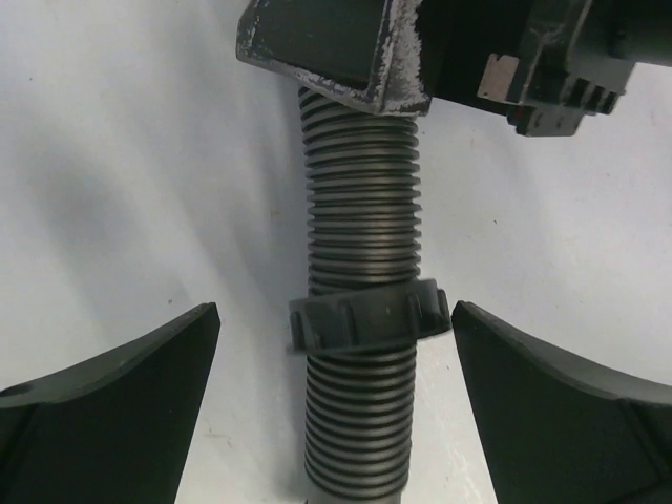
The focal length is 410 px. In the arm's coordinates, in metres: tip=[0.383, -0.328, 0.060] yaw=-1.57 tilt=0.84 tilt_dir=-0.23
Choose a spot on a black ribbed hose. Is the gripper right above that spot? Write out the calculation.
Black ribbed hose: at (360, 154)
Going straight down, the gripper lands at: (336, 304)
Error right in the image ≈ 0.003 m
Error up in the image ≈ 0.050 m
Image right, in the arm's axes = (cos(yaw), sin(yaw)) = (cos(-1.57), sin(-1.57)) = (0.001, -1.000)
Image up, in the arm's axes = (-sin(yaw), cos(yaw)) = (1.000, 0.001)
Move = error right × image right + error up × image up = 0.003 × (0.001, -1.000) + 0.050 × (1.000, 0.001) = (0.050, -0.003) m
New position = tip + move = (0.383, -0.328) + (0.050, -0.003) = (0.433, -0.331) m
Length of the move = √(0.050² + (-0.003)²) = 0.050 m
Lined up (within 0.02 m)? 0.050 ≥ 0.02, so no
